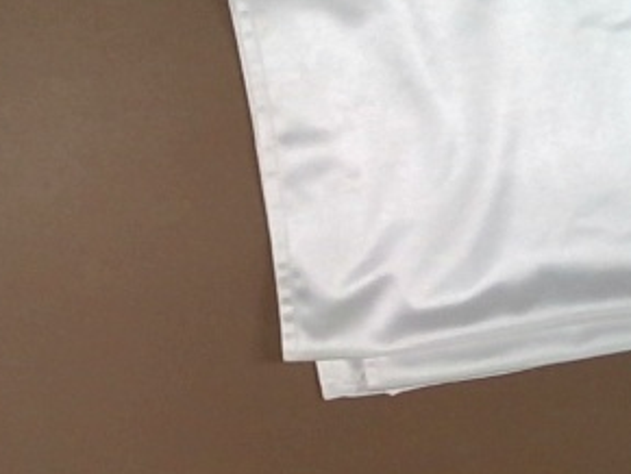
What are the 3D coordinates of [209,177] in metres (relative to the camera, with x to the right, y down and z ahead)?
(-0.074, -0.041, 0.586)

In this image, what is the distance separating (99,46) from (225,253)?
0.546ft

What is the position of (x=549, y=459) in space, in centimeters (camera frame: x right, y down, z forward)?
(16.6, 16.0, 60.8)

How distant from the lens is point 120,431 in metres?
0.602

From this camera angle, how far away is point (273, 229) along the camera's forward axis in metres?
0.588

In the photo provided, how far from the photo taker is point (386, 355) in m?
0.592

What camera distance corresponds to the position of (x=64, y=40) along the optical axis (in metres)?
0.576

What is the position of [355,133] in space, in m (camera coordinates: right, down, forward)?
(0.026, -0.070, 0.582)

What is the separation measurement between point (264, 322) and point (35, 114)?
217 mm

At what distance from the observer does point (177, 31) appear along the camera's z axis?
576 millimetres

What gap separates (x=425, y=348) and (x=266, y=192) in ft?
0.509

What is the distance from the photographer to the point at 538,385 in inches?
23.73

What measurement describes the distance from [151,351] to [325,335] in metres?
0.126

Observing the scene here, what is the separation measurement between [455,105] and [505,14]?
0.067m

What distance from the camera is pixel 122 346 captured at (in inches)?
23.48

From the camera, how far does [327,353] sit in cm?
58.7

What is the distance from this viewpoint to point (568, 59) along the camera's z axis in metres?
0.581

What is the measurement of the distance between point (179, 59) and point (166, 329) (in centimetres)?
18.8
